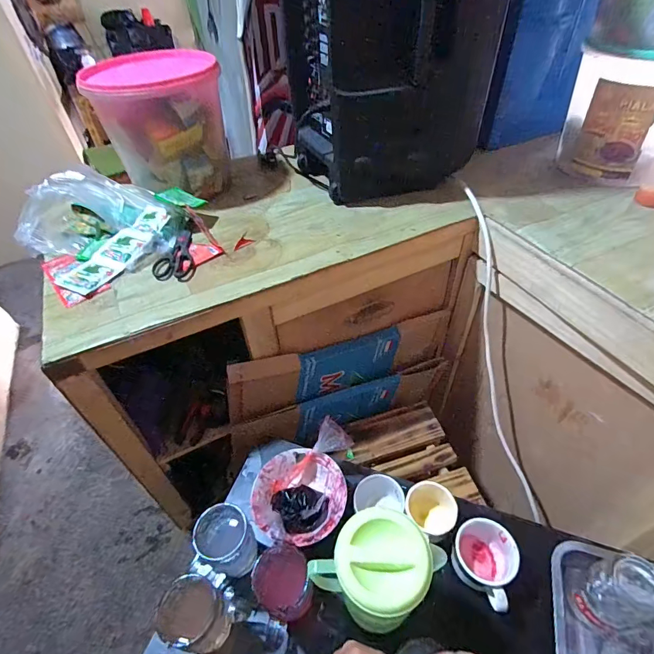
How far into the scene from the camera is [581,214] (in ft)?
2.507

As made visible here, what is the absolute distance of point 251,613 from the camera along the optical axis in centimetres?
55.7

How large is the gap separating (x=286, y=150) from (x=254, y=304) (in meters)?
0.578

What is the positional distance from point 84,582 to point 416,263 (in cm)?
154.6

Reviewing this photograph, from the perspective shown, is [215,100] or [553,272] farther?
[215,100]

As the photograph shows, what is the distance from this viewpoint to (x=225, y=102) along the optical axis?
1406mm

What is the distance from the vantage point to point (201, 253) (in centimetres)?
72.0

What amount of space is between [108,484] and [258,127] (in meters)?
1.455

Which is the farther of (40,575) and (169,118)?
(40,575)

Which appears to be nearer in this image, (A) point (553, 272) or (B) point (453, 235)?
(A) point (553, 272)

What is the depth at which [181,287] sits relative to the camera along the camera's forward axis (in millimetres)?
660

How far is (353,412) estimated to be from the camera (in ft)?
2.994

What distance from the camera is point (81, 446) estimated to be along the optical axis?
1.701 m

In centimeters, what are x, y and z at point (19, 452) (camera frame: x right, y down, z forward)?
(-131.9, 53.9, 168.5)

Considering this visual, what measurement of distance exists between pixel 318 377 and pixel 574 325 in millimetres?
476

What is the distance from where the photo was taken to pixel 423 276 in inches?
32.46

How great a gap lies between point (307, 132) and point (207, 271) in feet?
1.299

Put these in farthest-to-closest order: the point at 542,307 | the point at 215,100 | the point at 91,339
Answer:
the point at 215,100 → the point at 542,307 → the point at 91,339

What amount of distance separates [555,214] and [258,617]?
85.8 cm

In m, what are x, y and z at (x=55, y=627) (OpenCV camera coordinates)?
(-0.887, 0.983, 1.283)

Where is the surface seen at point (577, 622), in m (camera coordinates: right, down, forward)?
(0.359, 0.422, 0.563)

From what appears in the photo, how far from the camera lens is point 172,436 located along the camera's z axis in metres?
0.840

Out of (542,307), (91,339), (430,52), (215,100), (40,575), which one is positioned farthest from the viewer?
(40,575)
